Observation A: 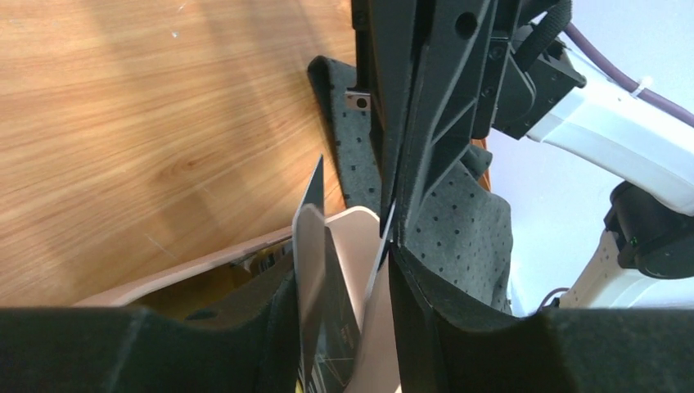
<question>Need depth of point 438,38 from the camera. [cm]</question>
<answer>About 12.7 cm</answer>
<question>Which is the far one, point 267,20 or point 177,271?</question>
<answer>Point 267,20</answer>
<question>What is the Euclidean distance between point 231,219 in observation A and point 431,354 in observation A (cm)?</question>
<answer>About 13.3 cm</answer>
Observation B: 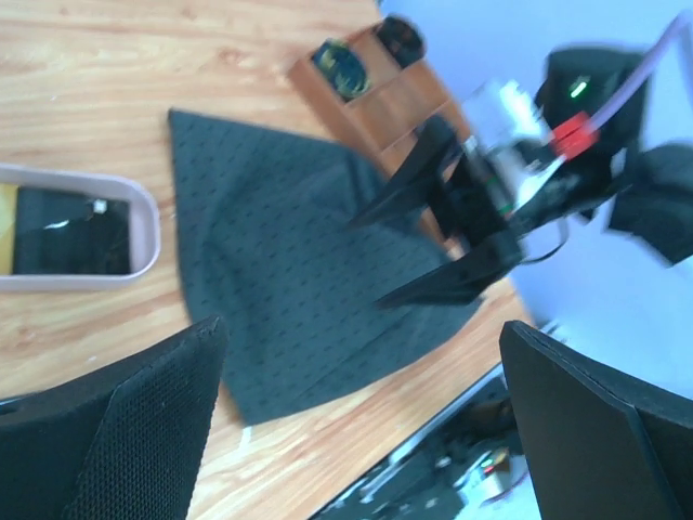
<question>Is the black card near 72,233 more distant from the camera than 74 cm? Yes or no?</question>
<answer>No</answer>
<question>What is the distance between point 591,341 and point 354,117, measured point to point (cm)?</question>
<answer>About 58.1 cm</answer>
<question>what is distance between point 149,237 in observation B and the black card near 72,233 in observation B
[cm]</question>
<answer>About 6.6 cm</answer>
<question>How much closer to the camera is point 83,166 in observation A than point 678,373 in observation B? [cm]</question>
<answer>61.5 cm</answer>
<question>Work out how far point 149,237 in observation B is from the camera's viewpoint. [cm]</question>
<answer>About 46.4 cm</answer>
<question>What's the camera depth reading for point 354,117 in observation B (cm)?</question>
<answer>About 69.6 cm</answer>
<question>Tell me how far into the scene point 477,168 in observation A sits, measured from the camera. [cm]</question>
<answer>About 50.4 cm</answer>
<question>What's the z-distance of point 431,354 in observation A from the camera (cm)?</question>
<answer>About 6.8 cm</answer>
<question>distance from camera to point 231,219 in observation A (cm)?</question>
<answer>About 17.5 cm</answer>
